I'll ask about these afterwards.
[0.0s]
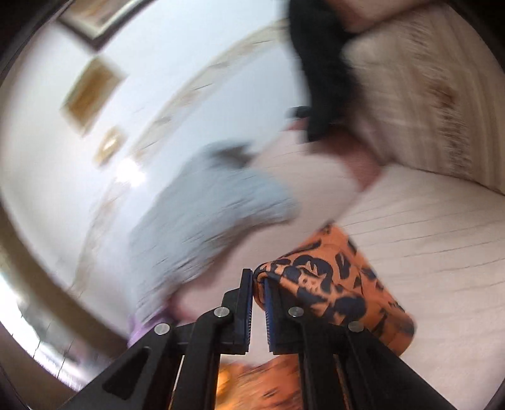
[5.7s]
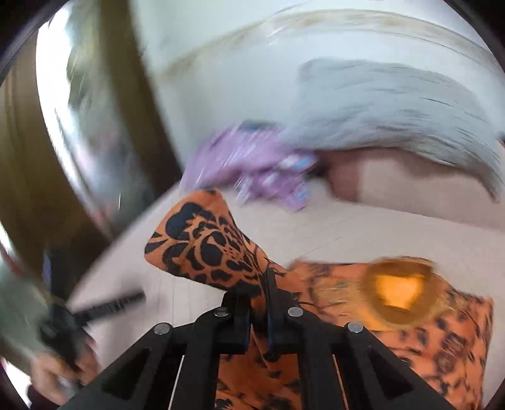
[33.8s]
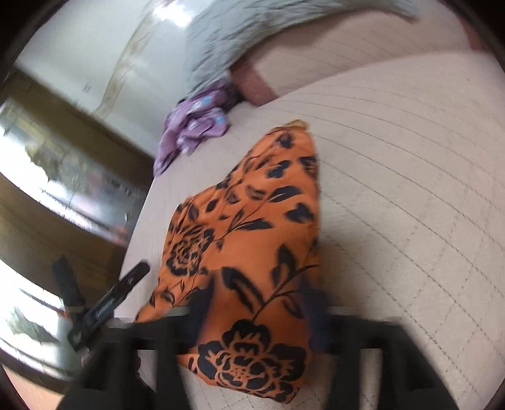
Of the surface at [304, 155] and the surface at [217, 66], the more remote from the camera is the surface at [217, 66].
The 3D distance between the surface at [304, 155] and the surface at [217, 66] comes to 37.2cm.
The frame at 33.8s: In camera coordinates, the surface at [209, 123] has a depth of 45.7cm.
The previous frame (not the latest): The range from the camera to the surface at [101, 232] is 69.7cm.
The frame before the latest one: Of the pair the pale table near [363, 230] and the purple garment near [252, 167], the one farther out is the purple garment.
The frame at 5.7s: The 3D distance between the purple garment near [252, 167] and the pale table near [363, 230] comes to 27.6cm.
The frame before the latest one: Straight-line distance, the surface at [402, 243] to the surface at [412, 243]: 2.4cm.
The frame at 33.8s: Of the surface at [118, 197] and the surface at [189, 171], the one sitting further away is the surface at [118, 197].
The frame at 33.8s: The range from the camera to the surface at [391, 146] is 16.8cm.
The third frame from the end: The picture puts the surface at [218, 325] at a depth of 6.6cm.
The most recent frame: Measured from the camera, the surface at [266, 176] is 20.0cm away.
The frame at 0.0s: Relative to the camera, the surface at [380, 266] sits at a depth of 25.1cm.
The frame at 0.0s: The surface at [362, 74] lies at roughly 26.2cm from the camera.
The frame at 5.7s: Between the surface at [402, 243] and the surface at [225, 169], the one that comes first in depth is the surface at [402, 243].
